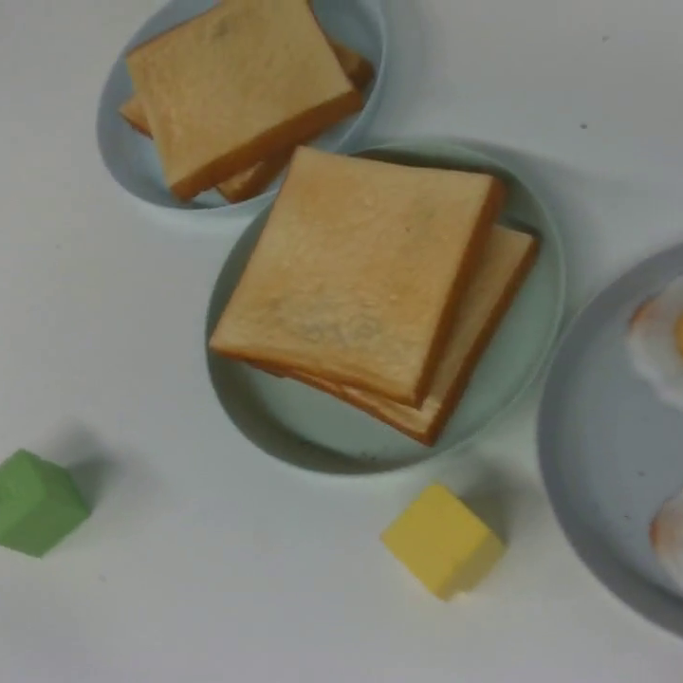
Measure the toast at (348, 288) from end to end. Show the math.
Physical size ≈ 10.9 cm
Opposite edges: (314, 376), (398, 165)
Size in pixels = sqrt((398 - 314)^2 + (376 - 165)^2) = 227 px
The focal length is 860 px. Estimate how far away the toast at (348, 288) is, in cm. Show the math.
Depth = focal length * physical size / size in pixels = 860 * 10.9 / 227 = 41.3 cm
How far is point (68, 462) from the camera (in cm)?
45.8
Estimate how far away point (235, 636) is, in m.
0.39
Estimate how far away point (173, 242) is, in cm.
49.9
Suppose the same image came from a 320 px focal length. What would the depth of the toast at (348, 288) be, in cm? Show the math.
Depth = focal length * physical size / size in pixels = 320 * 10.9 / 227 = 15.4 cm
